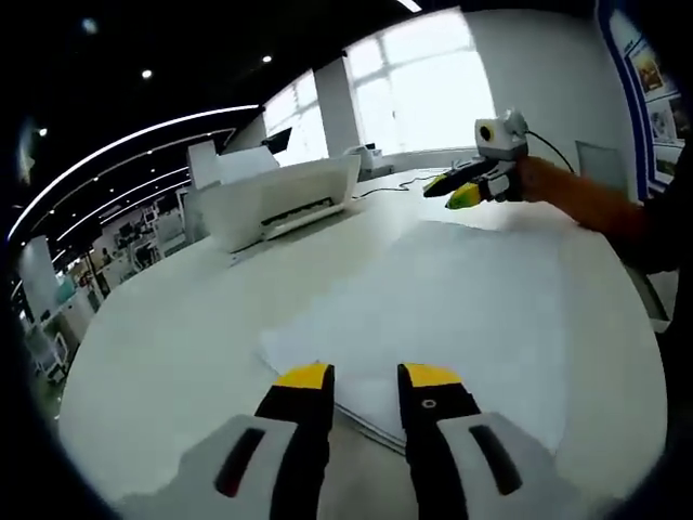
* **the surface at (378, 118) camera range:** 97.4 in
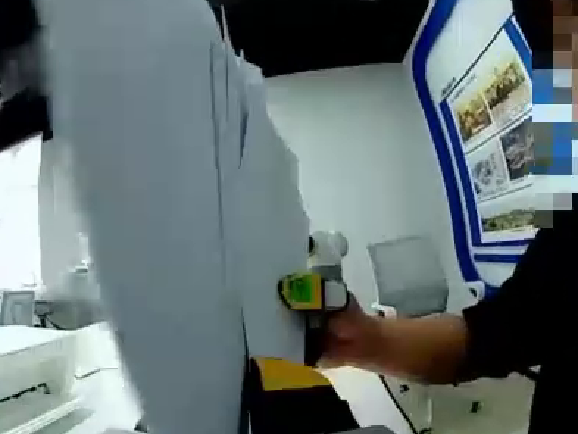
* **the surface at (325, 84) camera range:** 102.0 in
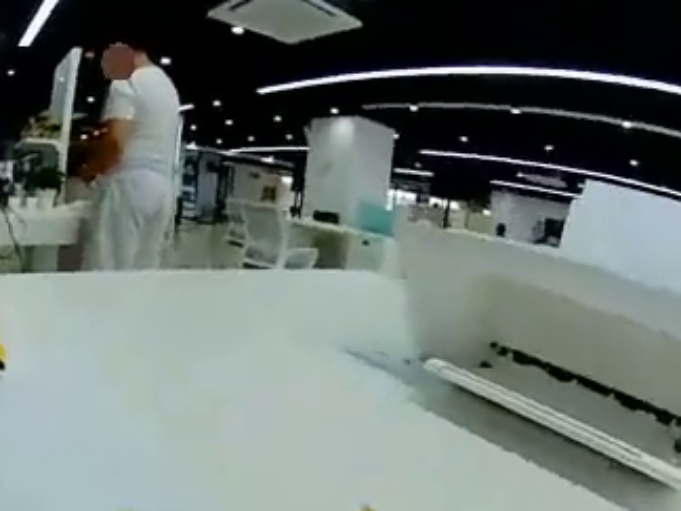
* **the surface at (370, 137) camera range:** 233.8 in
